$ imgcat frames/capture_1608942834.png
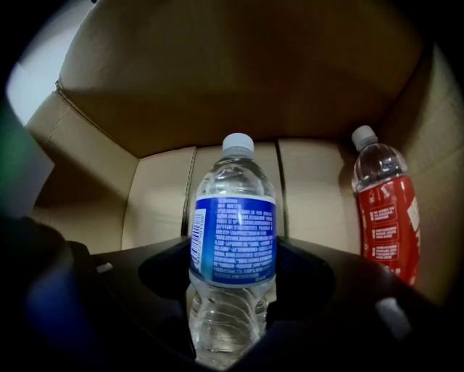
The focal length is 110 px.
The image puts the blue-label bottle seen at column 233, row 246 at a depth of 5.9 cm.
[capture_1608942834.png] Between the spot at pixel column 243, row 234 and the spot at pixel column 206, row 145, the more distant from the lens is the spot at pixel column 206, row 145.
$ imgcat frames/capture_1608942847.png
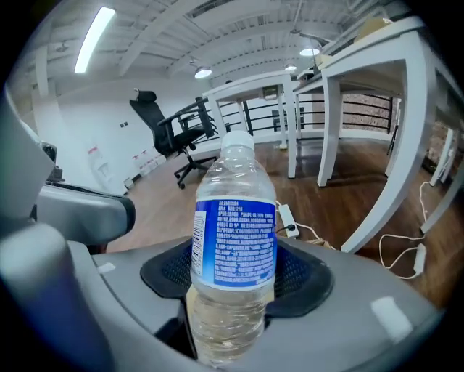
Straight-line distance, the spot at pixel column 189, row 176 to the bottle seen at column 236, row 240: 145.5 cm.
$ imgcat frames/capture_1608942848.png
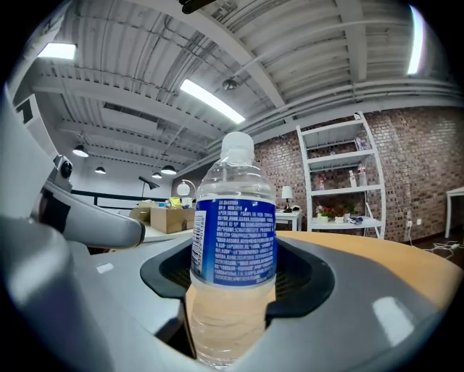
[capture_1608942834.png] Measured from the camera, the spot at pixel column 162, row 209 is 13.5 cm away.
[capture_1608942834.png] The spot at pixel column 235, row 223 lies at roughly 5.9 cm from the camera.
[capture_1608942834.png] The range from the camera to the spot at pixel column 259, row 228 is 6.2 cm.
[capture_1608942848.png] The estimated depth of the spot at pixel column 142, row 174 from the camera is 456.5 cm.
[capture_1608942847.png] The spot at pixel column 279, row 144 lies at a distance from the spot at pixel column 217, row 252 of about 173.9 cm.
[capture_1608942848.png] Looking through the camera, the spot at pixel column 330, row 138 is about 130.0 cm away.
